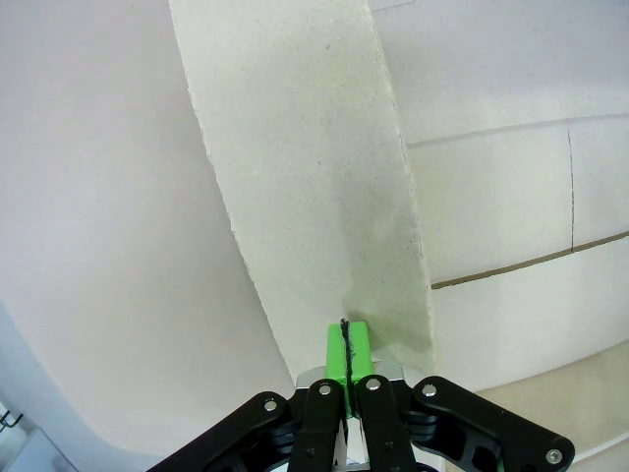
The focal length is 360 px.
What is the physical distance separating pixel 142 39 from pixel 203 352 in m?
0.253

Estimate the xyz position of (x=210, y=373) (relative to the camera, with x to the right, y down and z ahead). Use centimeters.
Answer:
(-9.3, 12.1, 30.1)

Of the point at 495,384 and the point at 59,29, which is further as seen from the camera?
the point at 495,384

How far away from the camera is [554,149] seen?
18.9 centimetres

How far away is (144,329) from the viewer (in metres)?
0.293

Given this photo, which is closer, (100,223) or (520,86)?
(520,86)

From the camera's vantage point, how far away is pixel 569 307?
0.230 m

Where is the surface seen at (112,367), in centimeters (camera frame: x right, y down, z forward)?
(-21.6, 13.6, 32.5)

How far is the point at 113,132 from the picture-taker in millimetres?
223

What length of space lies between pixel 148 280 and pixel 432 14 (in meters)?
0.281

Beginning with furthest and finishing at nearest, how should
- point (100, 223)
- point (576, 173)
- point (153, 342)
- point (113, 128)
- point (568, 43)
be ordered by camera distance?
point (153, 342) → point (100, 223) → point (113, 128) → point (576, 173) → point (568, 43)

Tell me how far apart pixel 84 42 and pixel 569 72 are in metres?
0.341

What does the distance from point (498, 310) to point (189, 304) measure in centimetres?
24.1

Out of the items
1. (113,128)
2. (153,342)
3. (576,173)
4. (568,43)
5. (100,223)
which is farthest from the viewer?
(153,342)

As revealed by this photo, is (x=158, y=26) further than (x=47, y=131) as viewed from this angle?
No

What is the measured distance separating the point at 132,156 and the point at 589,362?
16.71 inches

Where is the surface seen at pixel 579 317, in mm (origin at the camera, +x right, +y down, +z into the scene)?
(221, 63, 232)

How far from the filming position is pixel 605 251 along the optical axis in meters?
0.208

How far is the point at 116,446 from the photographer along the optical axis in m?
0.409

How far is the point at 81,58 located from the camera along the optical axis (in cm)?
20.3

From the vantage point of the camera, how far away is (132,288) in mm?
275

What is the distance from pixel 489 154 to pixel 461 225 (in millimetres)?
50

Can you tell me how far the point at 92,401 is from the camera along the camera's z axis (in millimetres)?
367
